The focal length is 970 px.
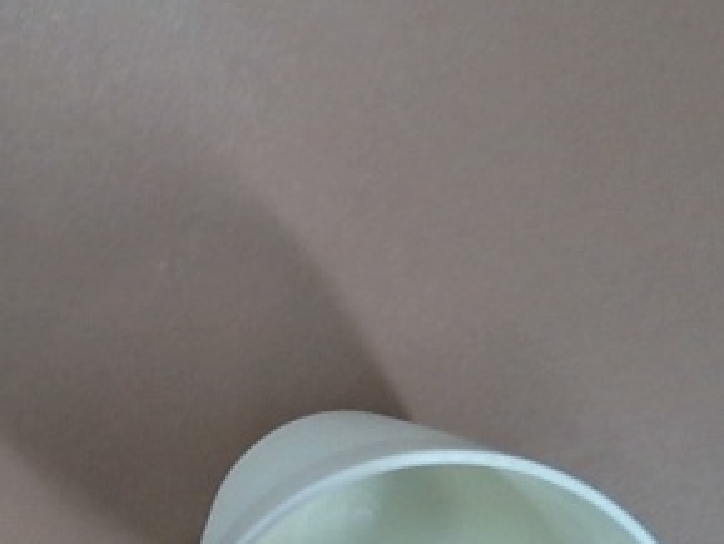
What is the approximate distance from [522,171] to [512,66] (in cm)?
2.3

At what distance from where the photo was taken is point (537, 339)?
21.9cm

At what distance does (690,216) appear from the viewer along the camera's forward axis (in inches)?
8.71

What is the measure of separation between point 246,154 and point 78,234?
40 mm

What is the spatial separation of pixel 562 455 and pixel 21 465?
0.12 m

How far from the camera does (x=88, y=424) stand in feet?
0.68

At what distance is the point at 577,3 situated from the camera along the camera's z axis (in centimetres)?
21.5

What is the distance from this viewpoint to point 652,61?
218 mm

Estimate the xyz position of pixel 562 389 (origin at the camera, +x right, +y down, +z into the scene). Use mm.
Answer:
(44, 26, 221)

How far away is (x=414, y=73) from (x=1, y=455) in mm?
123

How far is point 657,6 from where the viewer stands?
21.7 cm

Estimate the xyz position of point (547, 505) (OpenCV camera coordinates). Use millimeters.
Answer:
(35, 45, 191)

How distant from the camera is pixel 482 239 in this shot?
0.709 ft

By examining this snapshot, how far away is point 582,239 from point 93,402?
0.370 ft

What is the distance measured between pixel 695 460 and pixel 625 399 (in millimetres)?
21

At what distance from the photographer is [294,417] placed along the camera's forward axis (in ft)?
0.70

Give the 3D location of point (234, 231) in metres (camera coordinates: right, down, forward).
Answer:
(-0.028, -0.009, 0.209)

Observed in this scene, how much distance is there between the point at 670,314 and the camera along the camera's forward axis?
22.2 cm
